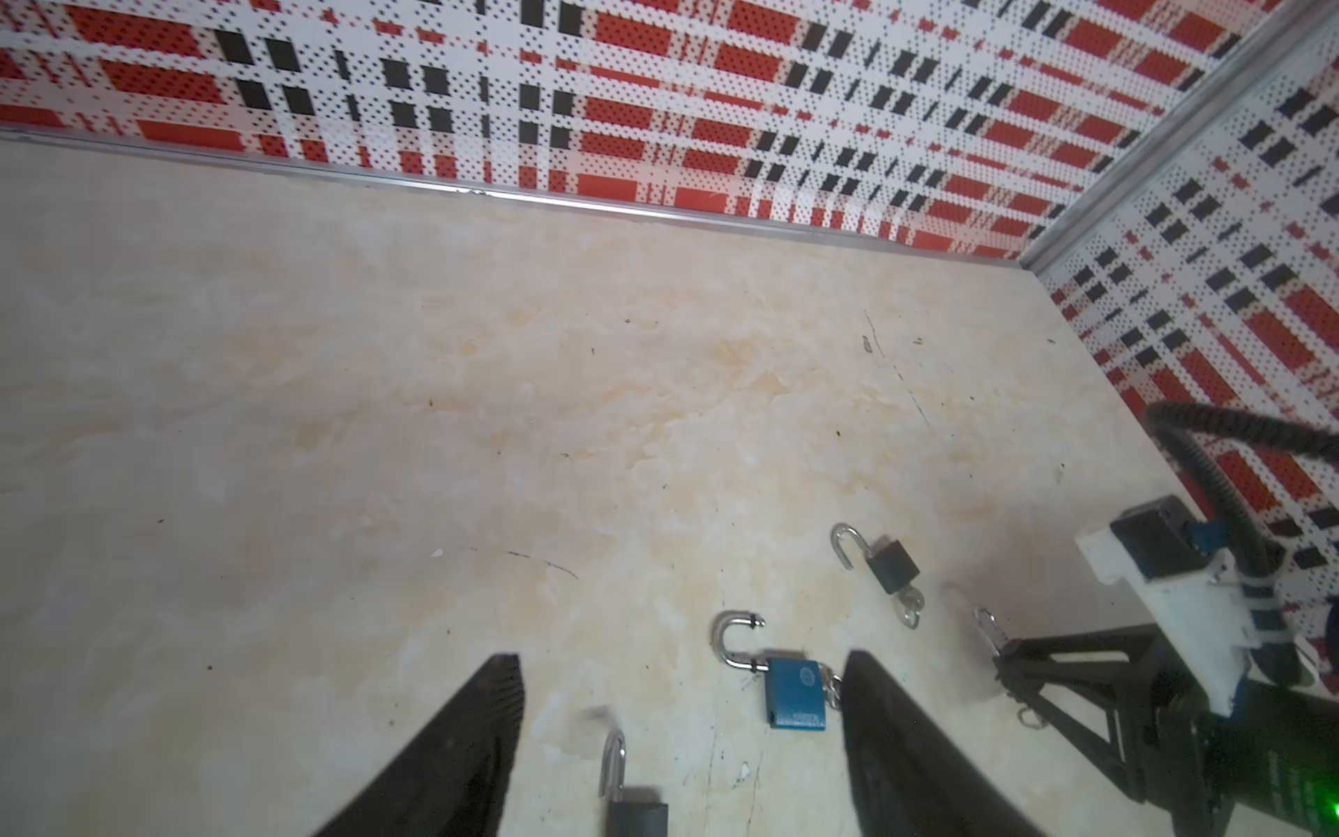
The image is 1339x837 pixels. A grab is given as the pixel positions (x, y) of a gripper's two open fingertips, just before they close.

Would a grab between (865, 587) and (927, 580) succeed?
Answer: Yes

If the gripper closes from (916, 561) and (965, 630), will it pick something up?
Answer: No

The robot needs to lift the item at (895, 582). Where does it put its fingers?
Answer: [[869, 534], [911, 605]]

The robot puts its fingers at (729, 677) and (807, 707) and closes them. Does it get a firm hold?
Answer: No

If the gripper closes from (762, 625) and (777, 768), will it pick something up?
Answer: Yes

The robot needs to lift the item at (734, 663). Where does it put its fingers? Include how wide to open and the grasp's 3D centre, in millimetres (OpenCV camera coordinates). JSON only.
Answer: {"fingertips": [[767, 639], [770, 750]], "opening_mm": 59, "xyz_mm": [57, 167, 303]}

